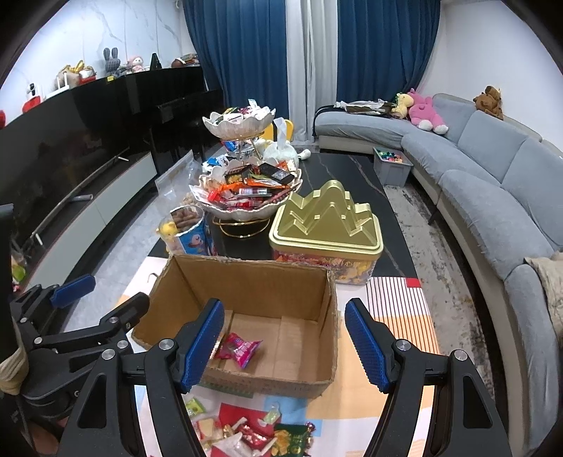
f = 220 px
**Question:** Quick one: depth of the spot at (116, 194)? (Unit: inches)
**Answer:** 42.3 in

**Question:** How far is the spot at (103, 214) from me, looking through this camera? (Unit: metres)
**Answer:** 0.983 m

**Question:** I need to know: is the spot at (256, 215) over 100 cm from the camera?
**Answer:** no

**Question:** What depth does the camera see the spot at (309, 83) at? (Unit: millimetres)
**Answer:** 1889 mm

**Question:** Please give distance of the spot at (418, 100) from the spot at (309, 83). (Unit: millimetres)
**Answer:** 1215 mm

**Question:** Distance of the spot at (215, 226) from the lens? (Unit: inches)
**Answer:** 22.6 in

